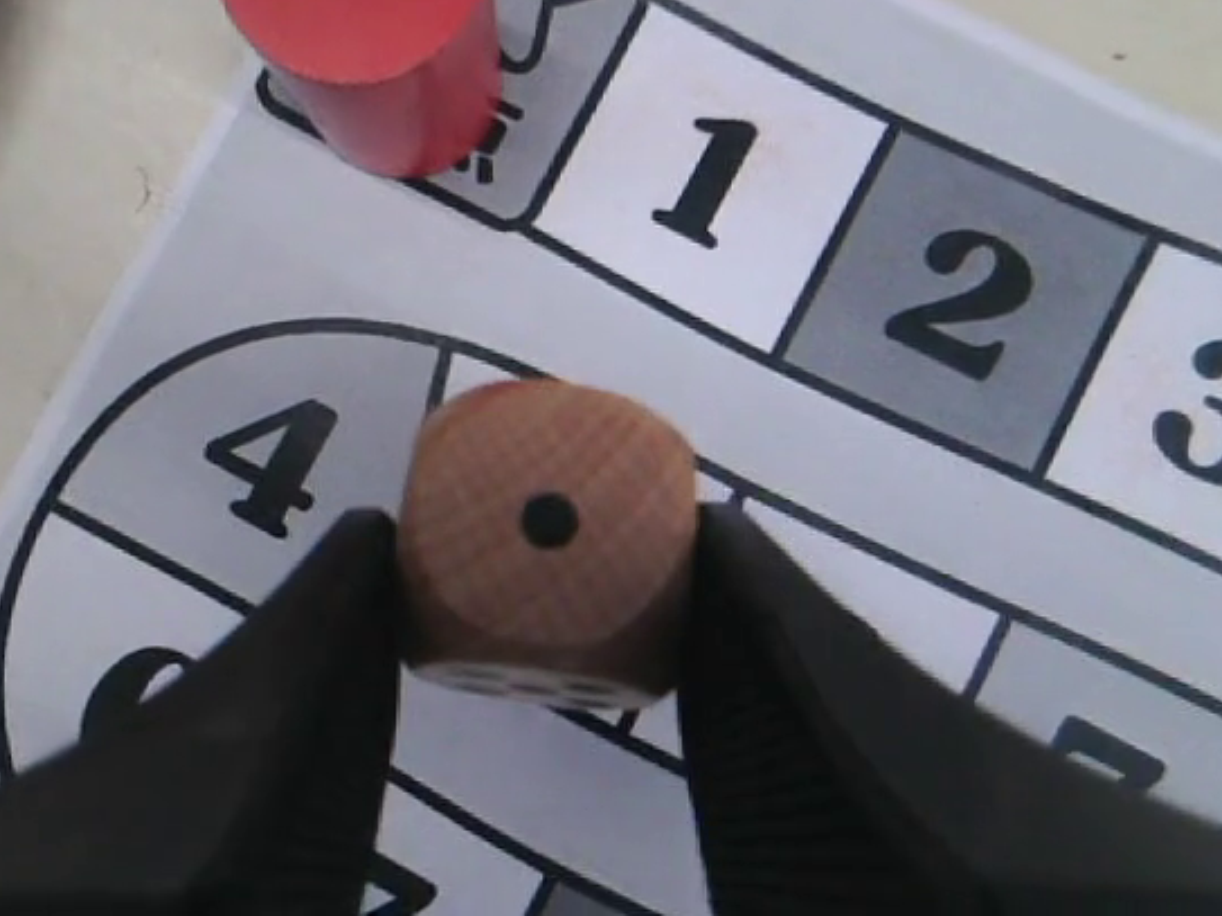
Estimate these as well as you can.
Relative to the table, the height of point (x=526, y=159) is 0.000 m.
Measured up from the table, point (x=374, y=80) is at 0.054 m.
